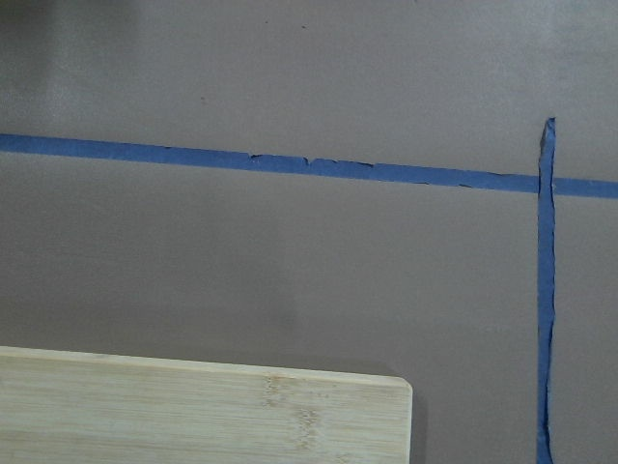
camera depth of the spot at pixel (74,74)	25.0 centimetres
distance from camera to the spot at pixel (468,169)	25.2 centimetres
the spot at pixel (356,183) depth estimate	24.9 centimetres
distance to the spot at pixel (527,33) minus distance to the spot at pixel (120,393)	4.9 centimetres
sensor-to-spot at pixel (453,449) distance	23.4 centimetres
